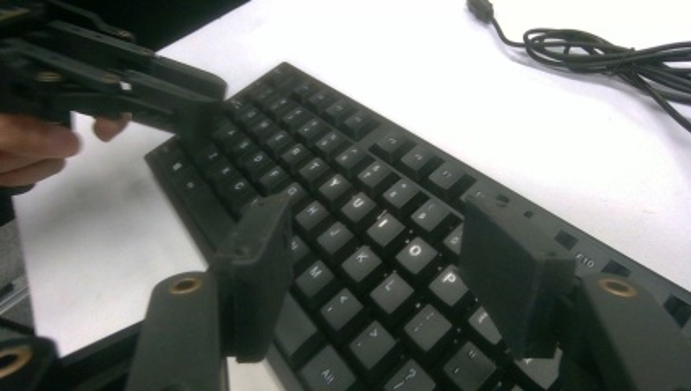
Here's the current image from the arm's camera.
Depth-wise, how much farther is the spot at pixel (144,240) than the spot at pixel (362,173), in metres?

0.035 m.

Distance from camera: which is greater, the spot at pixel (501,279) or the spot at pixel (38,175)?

The spot at pixel (38,175).

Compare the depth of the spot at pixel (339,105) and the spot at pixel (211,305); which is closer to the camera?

The spot at pixel (211,305).

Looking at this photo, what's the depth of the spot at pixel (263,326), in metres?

0.073 m.

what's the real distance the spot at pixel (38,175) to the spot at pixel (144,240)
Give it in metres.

0.073 m.

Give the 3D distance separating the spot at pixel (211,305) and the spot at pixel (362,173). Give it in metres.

0.131 m.

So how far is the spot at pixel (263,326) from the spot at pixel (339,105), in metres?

0.172 m.

